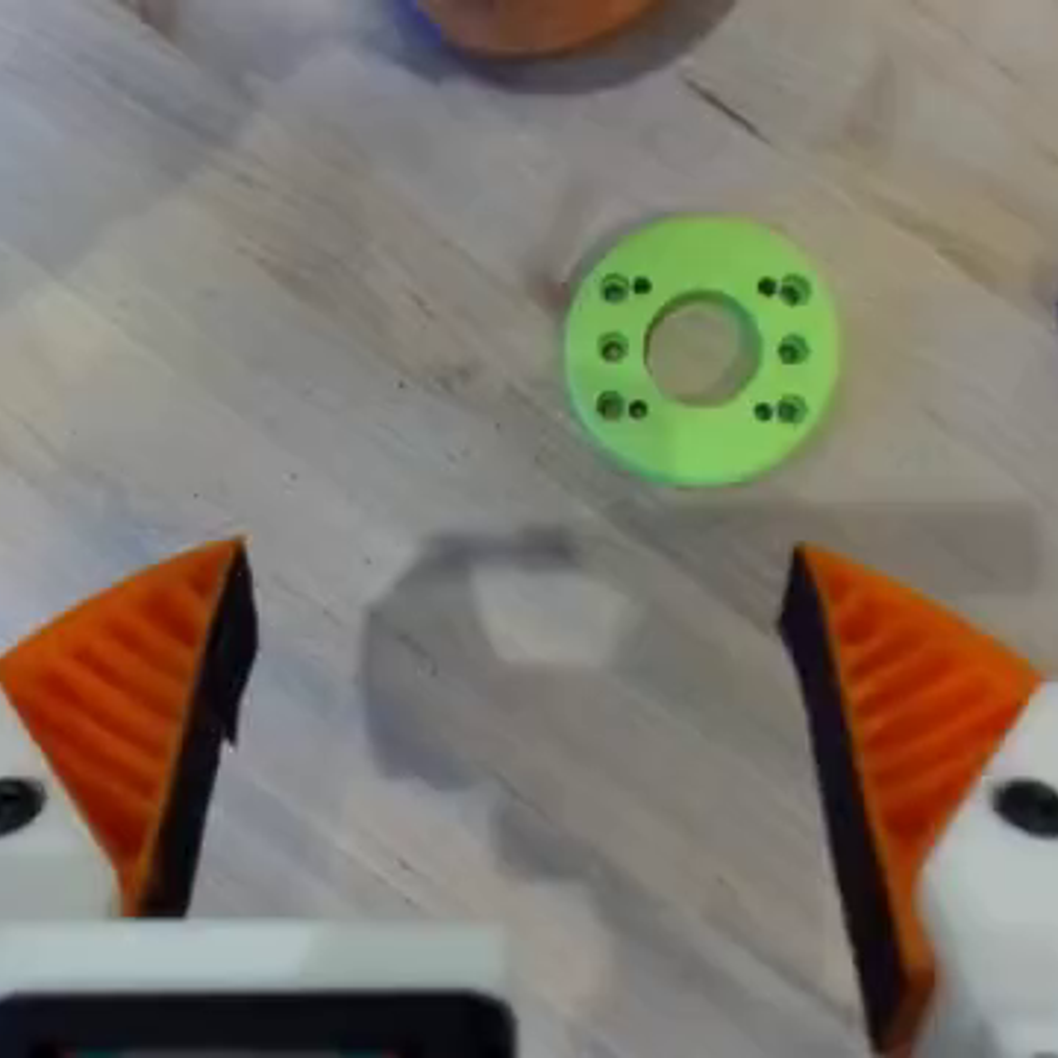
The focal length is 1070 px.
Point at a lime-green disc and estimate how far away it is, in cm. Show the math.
Pixel: (727, 263)
Edge pixels: (565, 352), (839, 352)
Apparent size = 839 - 565 = 274 px
Actual size ≈ 8.8 cm
Distance = focal length × actual size / apparent size = 1070 × 8.8 / 274 = 34.4 cm
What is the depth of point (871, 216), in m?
0.364
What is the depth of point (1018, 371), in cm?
36.0
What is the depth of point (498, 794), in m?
0.371
